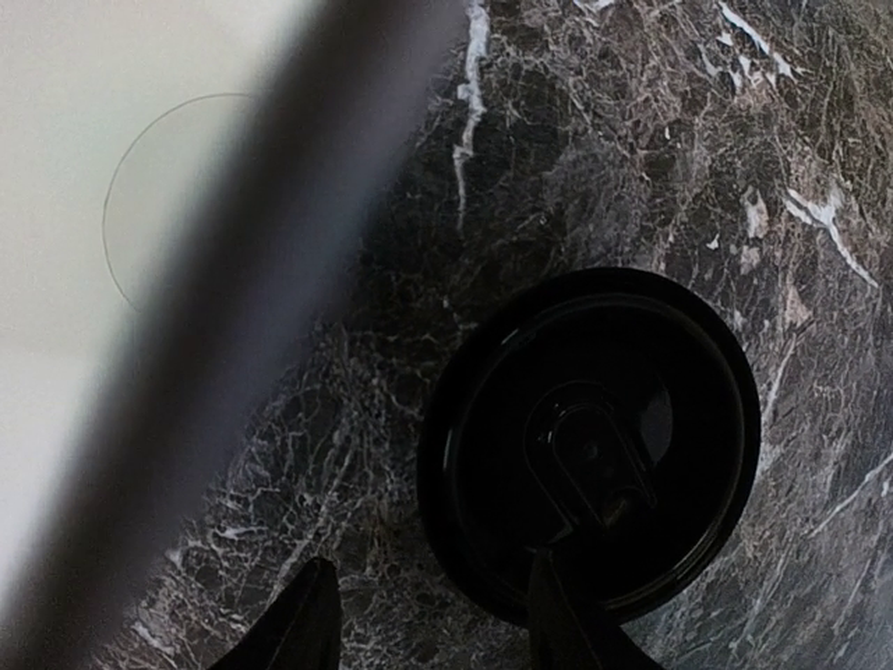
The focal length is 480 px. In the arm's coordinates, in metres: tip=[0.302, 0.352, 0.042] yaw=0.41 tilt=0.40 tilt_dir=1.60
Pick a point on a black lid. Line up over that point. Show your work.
Black lid: at (593, 422)
Going straight down, the gripper lands at: (431, 566)
Offset right in the image ≈ 0.045 m
Offset up in the image ≈ 0.027 m
Image right, in the arm's axes = (cos(yaw), sin(yaw)) = (cos(0.41), sin(0.41)) = (0.917, 0.399)
Image up, in the arm's axes = (-sin(yaw), cos(yaw)) = (-0.399, 0.917)
Move = offset right × image right + offset up × image up = 0.045 × (0.917, 0.399) + 0.027 × (-0.399, 0.917) = (0.030, 0.043) m
Target = tip + move = (0.302, 0.352) + (0.030, 0.043) = (0.332, 0.395) m
Distance to move = √(0.030² + 0.043²) = 0.052 m
Already lined up (within 0.02 m)? 0.052 ≥ 0.02, so no
